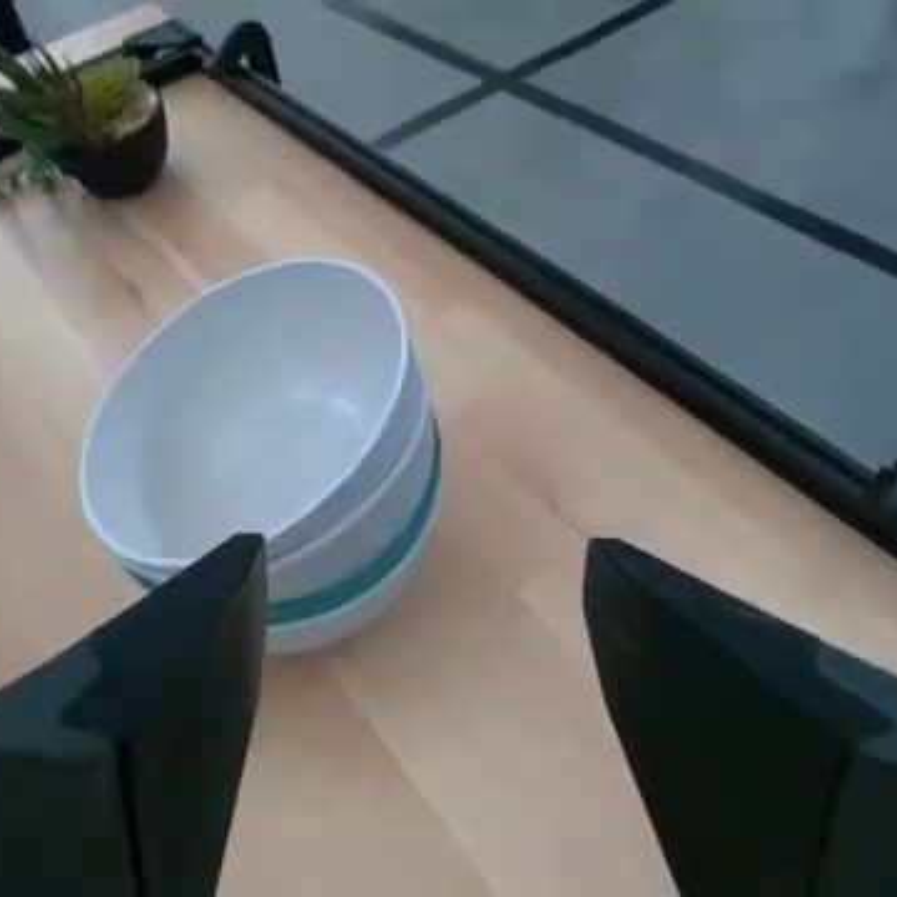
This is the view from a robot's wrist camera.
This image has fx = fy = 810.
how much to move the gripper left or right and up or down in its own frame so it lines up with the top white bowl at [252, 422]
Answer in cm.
Left 6.1 centimeters, then down 6.8 centimeters

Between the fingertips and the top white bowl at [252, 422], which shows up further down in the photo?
The fingertips

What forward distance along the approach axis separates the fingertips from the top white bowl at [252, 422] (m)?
0.266 meters

